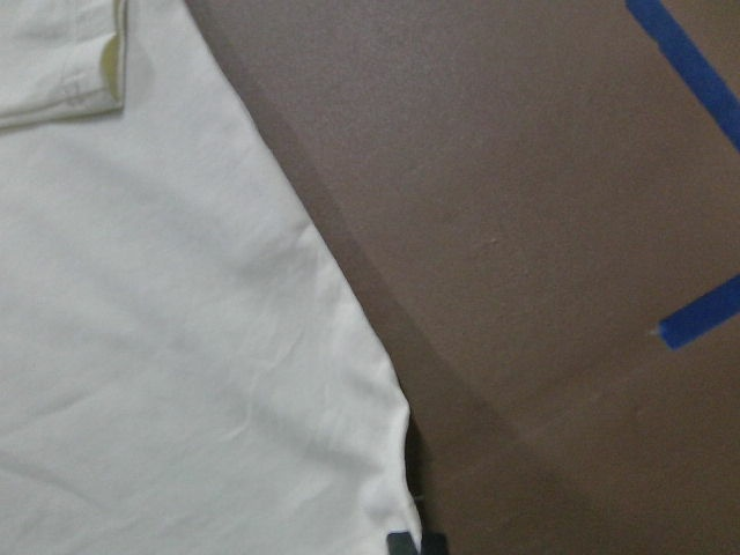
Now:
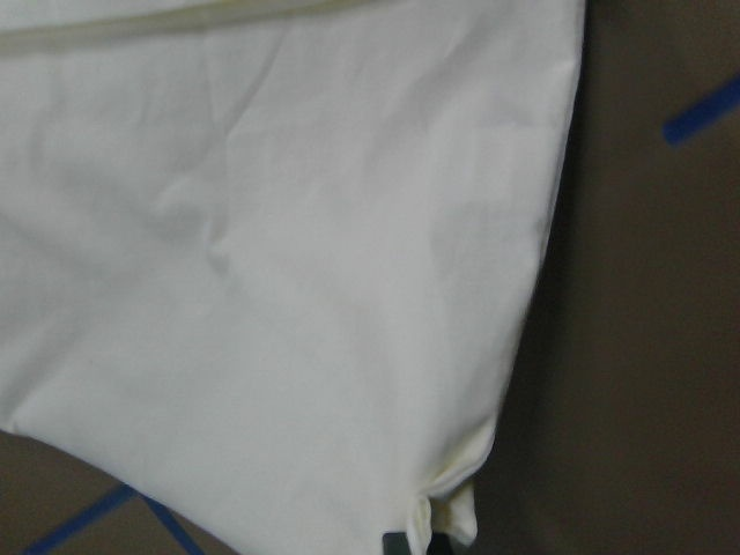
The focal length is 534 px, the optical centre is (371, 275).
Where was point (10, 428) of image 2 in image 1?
out of view
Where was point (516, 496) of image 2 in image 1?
out of view
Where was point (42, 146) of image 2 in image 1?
out of view
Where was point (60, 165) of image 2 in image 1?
out of view
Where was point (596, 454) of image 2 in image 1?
out of view
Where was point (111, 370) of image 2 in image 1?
out of view
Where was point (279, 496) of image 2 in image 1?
out of view
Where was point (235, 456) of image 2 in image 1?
out of view
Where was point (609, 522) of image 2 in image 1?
out of view
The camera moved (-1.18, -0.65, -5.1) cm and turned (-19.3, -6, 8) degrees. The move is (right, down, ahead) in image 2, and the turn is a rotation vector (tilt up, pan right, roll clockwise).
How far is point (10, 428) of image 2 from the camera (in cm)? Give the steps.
In image 1: out of view, so can't triangulate
Depth ≈ 29.8 cm
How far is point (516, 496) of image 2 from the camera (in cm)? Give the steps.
In image 1: out of view, so can't triangulate
Depth ≈ 25.9 cm
